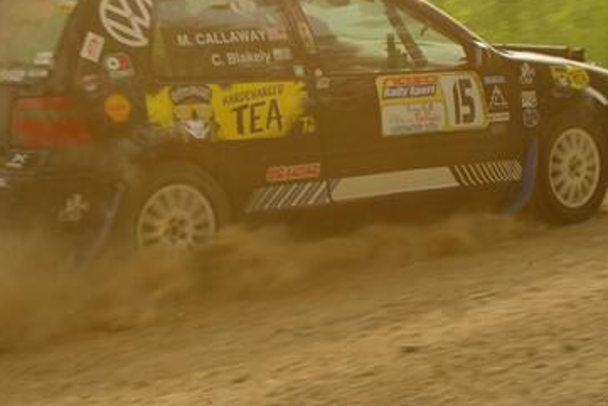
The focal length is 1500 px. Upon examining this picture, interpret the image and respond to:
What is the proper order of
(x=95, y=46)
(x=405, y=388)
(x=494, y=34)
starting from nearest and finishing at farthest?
(x=405, y=388), (x=95, y=46), (x=494, y=34)

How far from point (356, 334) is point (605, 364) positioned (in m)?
1.20

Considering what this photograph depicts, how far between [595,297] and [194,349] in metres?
2.02

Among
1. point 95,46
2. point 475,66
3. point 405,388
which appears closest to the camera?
point 405,388

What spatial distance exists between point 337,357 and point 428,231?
2121 millimetres

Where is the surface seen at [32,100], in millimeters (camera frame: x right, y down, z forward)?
(-1318, -498, 7243)

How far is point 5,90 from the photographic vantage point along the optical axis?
734 centimetres

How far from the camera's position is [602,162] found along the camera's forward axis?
940 cm

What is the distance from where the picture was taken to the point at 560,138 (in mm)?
9166

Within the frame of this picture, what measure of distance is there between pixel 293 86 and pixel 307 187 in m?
0.56

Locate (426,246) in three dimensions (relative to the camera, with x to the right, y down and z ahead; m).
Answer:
(0.69, 0.25, 8.62)

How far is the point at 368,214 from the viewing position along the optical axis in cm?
842

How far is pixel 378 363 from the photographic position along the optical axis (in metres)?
6.61

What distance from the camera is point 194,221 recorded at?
7.72 meters

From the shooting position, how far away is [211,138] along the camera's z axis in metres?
7.72

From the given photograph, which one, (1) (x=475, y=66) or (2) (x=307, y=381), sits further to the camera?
(1) (x=475, y=66)

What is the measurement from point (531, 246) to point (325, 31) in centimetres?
175

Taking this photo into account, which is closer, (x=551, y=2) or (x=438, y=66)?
(x=438, y=66)

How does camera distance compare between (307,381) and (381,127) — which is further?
(381,127)

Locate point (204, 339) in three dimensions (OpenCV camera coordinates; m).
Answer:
(-0.47, 0.64, 7.14)

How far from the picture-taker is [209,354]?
6.90 metres

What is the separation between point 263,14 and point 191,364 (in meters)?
2.17

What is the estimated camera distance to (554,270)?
8.16 metres
